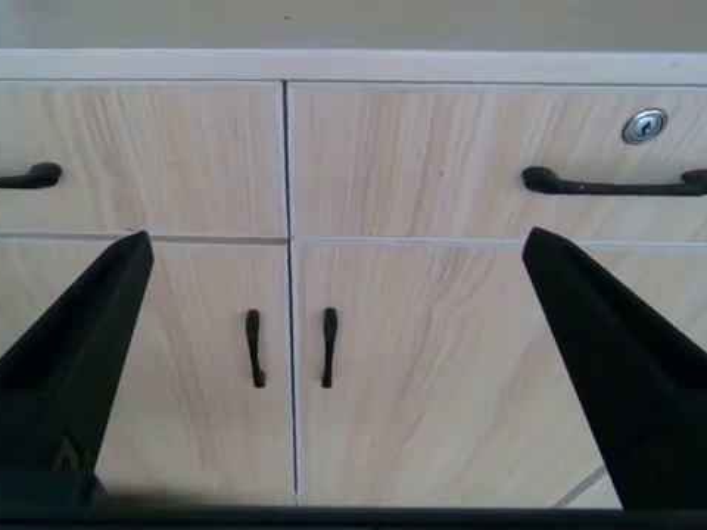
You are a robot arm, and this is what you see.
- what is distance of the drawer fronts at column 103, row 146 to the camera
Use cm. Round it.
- 28 cm
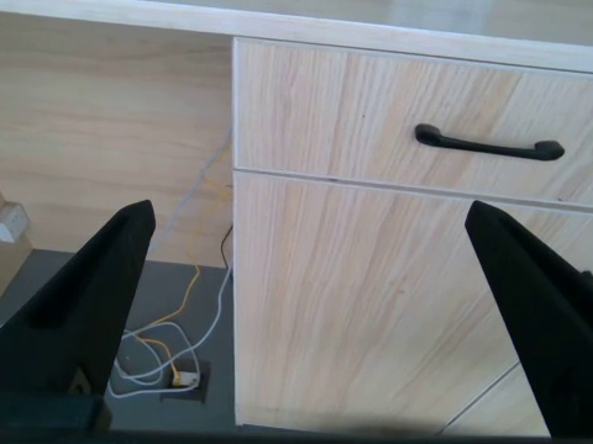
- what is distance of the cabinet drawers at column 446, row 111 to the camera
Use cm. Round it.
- 33 cm
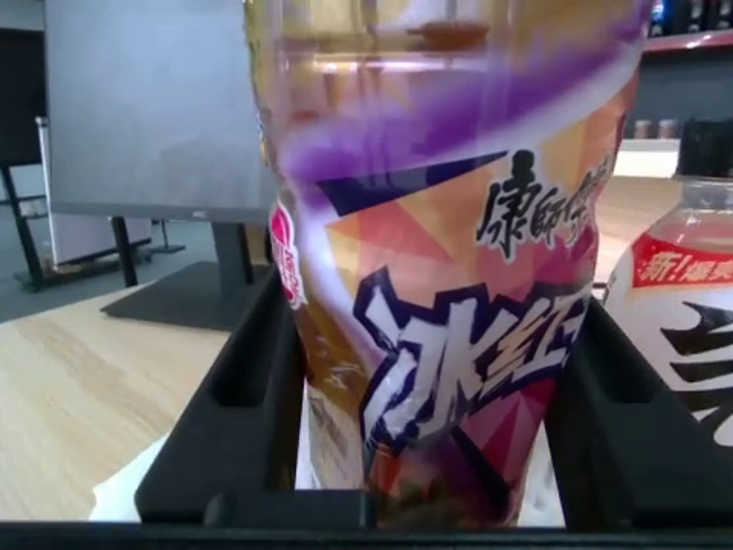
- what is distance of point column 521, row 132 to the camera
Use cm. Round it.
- 6 cm
